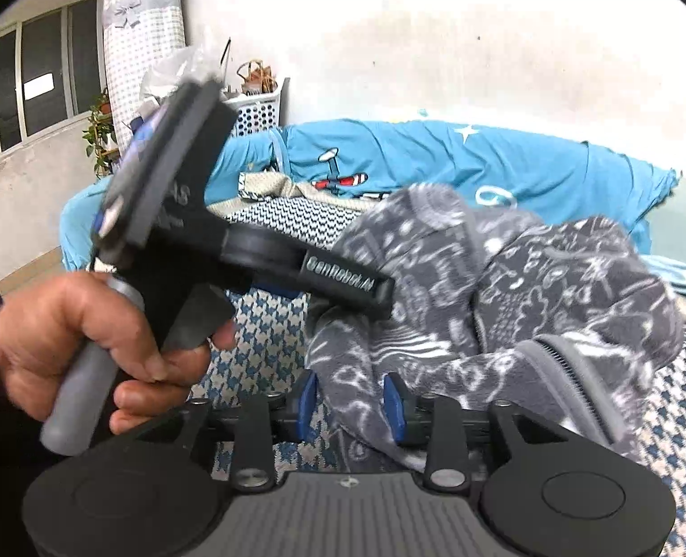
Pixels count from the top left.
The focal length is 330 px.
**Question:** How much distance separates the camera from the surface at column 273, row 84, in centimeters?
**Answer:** 86.8 cm

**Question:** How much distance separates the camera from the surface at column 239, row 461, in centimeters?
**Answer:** 6.0 cm

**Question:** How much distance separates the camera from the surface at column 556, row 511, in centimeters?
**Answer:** 3.8 cm

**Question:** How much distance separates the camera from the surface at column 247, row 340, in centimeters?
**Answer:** 33.4 cm

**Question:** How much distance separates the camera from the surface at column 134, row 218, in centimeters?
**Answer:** 11.5 cm

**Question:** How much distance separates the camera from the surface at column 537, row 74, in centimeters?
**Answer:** 41.5 cm

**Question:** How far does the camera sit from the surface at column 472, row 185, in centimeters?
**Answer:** 50.1 cm

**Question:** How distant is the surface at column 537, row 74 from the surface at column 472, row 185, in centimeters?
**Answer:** 24.2 cm

